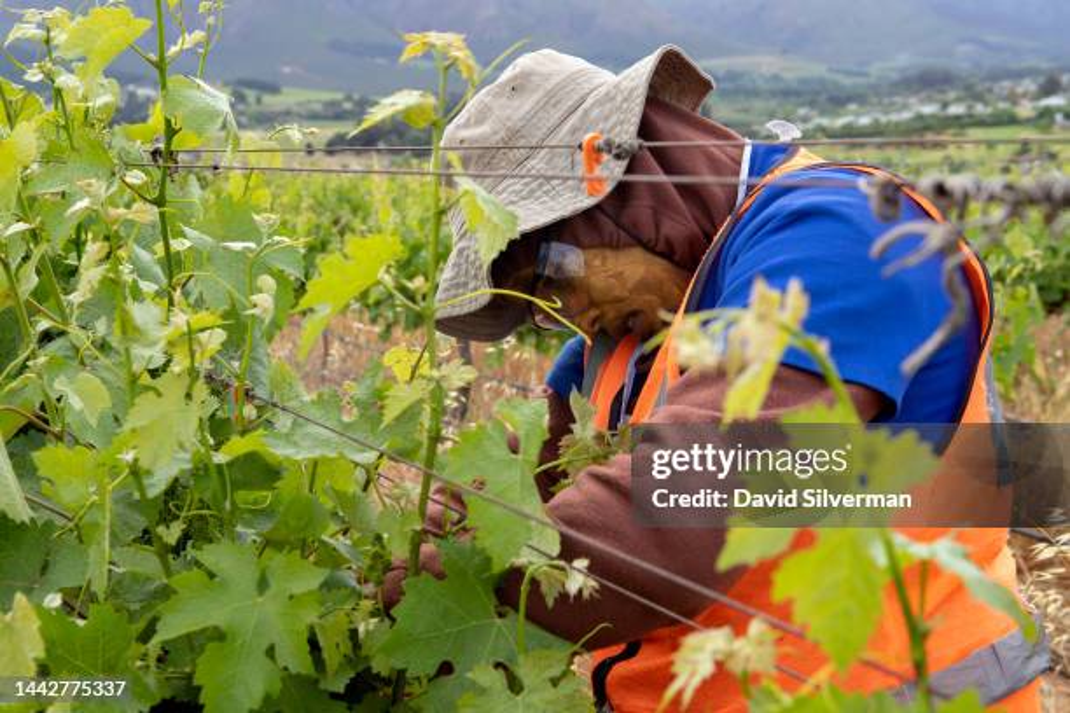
Question: Can I get the width of the blue sleeve at pixel (834,278)? Use a full sentence.
Answer: Edge to edge, the blue sleeve at pixel (834,278) spans 0.18 m.

Question: In the actual world, the khaki bucket hat at pixel (548,123) is how far from the blue sleeve at pixel (834,278)? Use a full sentence.
Answer: Taking depth into account, the khaki bucket hat at pixel (548,123) and the blue sleeve at pixel (834,278) are 0.39 m apart.

Question: camera to the blue sleeve at pixel (834,278) distance pls
Use a full sentence.
Answer: In this image, the depth of the blue sleeve at pixel (834,278) is roughly 1.56 m.

Question: How far from the camera would you say the khaki bucket hat at pixel (548,123) is? Use a full sentence.
Answer: From where the picture was taken, the khaki bucket hat at pixel (548,123) is about 1.83 m away.

Question: What would the khaki bucket hat at pixel (548,123) measure tip to tip? Use a full sentence.
Answer: Taking its longest dimension, the khaki bucket hat at pixel (548,123) measures about 0.35 m.

